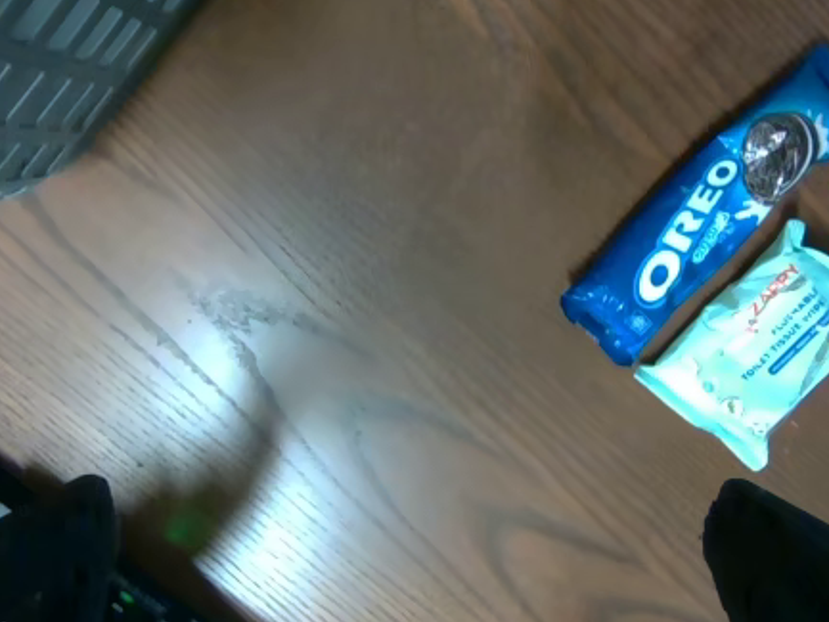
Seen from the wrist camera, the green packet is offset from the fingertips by 221 mm to the right.
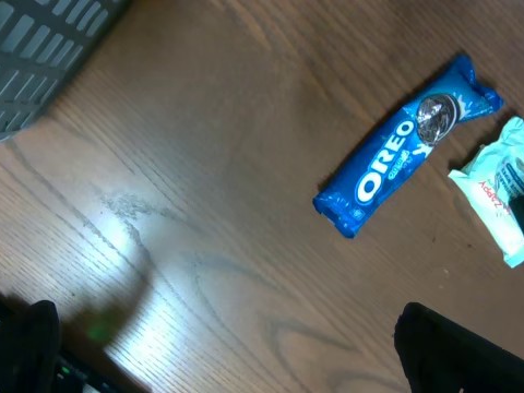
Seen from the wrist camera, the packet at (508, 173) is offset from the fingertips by 287 mm to the right.
